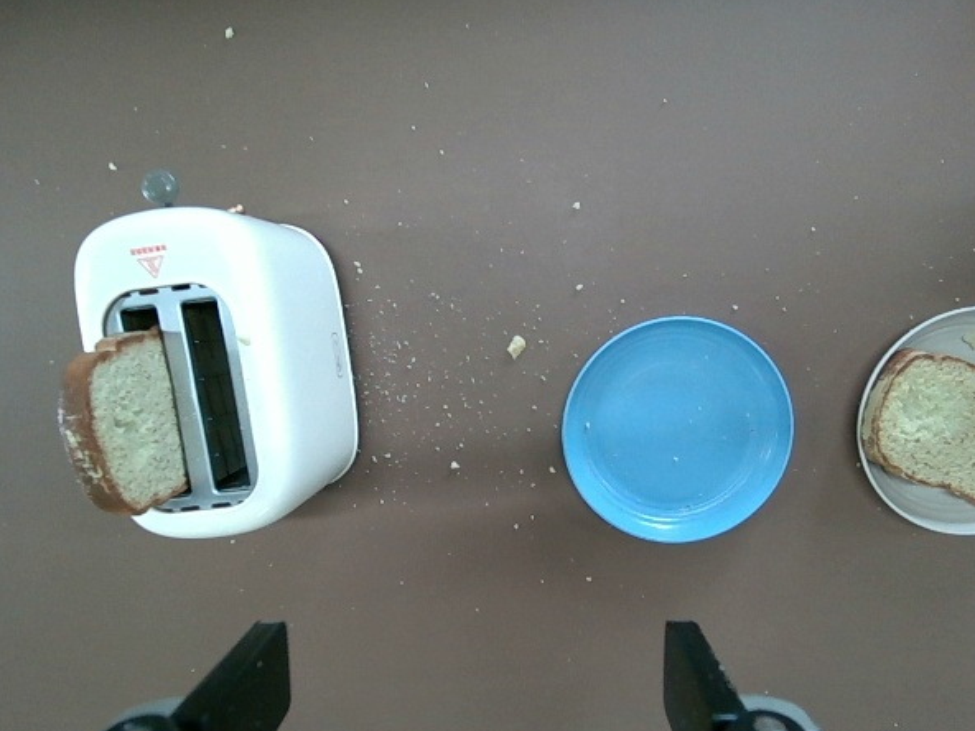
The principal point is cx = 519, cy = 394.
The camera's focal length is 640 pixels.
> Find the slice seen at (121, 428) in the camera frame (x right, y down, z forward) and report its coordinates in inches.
(-9.2, 0.8, 14.6)
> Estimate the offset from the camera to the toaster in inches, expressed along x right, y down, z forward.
(-7.1, -2.7, 16.0)
